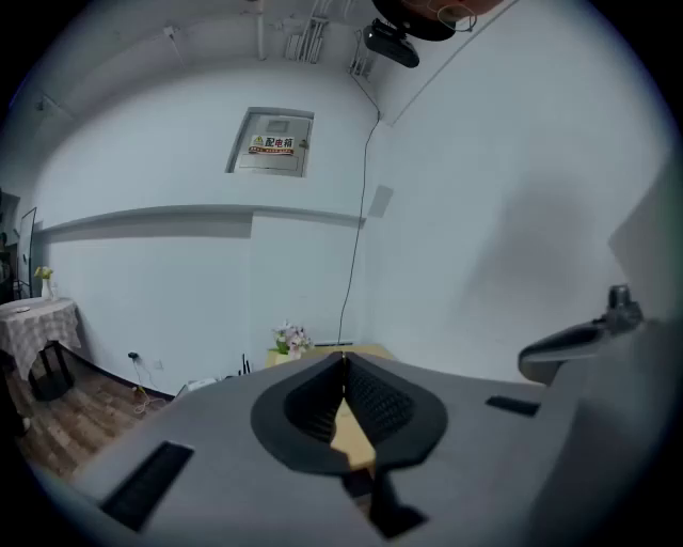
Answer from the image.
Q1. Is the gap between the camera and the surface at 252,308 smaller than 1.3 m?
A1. Yes

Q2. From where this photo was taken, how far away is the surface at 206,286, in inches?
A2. About 32.8 in

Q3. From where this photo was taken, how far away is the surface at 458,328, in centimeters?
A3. About 45.4 cm

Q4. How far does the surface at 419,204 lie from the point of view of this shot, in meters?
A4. About 0.657 m

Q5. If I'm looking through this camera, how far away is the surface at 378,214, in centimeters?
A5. About 94.9 cm

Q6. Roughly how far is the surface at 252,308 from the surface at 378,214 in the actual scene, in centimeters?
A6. About 93.6 cm

